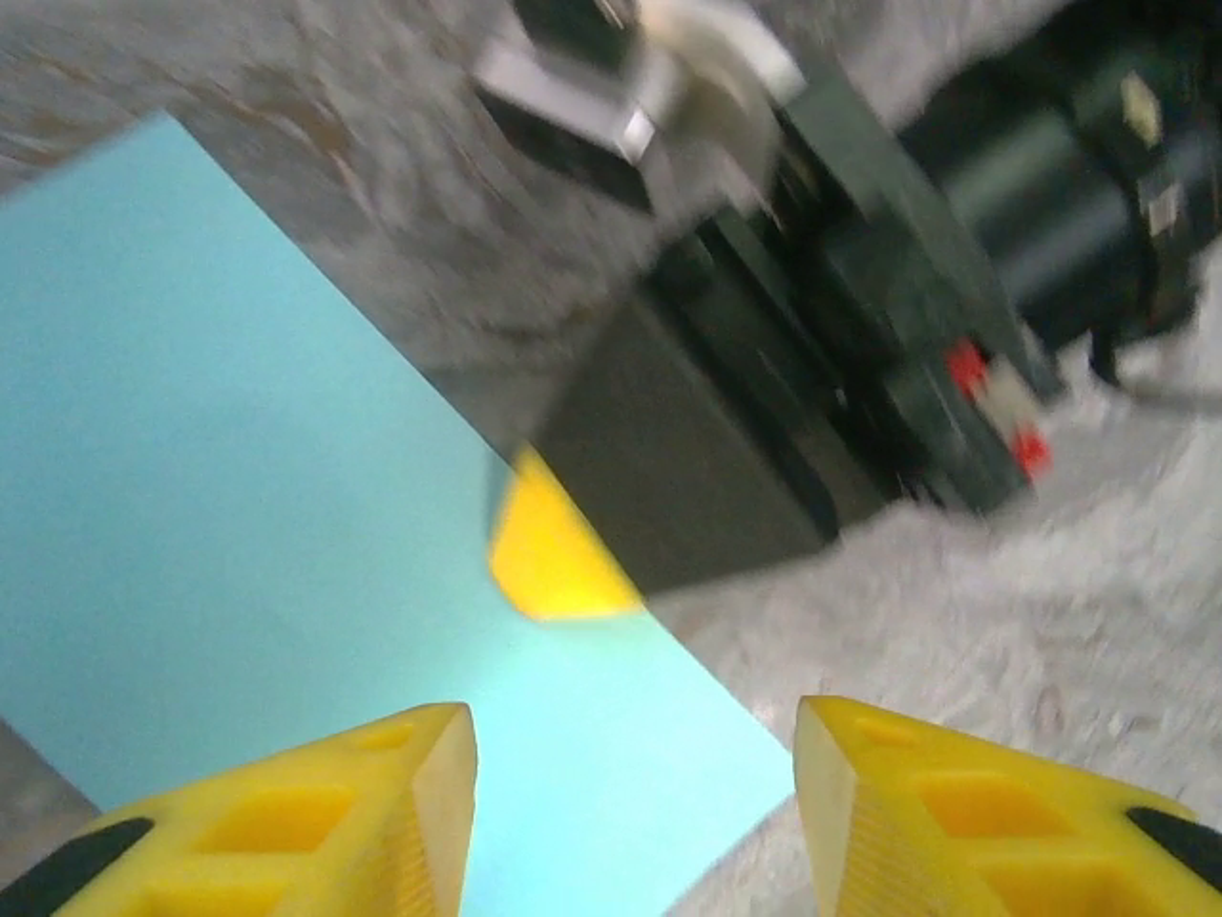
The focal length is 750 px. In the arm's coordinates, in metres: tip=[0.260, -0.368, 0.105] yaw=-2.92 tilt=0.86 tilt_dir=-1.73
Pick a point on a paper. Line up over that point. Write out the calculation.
Paper: at (243, 497)
Spot straight below the gripper: (477, 729)
Error right in the picture: about -0.055 m
Error up in the picture: about 0.048 m
Picture right, in the arm's axes = (cos(yaw), sin(yaw)) = (cos(-2.92), sin(-2.92)) = (-0.976, -0.220)
Picture up, in the arm's axes = (-sin(yaw), cos(yaw)) = (0.220, -0.976)
Move = error right * picture right + error up * picture up = -0.055 * (-0.976, -0.220) + 0.048 * (0.220, -0.976) = (0.064, -0.035) m
New position = tip + move = (0.260, -0.368) + (0.064, -0.035) = (0.324, -0.403) m
Length of the move = sqrt(0.064^2 + (-0.035)^2) = 0.073 m
Already lined up (within 0.02 m)? 0.073 >= 0.02, so no
